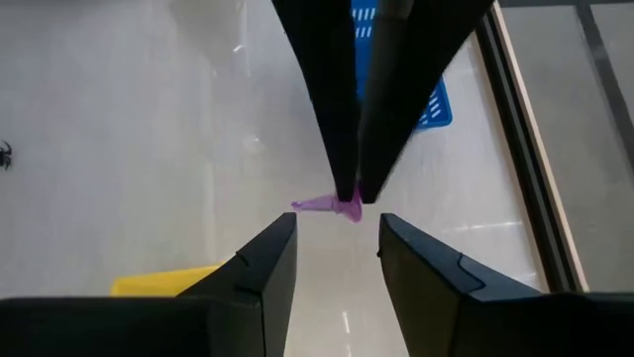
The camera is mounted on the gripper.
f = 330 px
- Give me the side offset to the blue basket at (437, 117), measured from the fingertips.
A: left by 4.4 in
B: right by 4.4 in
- B
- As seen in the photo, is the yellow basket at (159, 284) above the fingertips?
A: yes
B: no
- B
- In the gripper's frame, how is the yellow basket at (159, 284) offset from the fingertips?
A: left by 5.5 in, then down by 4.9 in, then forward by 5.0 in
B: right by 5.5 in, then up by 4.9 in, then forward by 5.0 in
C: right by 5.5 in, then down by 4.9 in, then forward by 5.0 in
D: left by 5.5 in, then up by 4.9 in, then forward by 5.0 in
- A
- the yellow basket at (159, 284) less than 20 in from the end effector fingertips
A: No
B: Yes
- B
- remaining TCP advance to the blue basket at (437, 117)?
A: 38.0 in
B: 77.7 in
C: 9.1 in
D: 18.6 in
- C
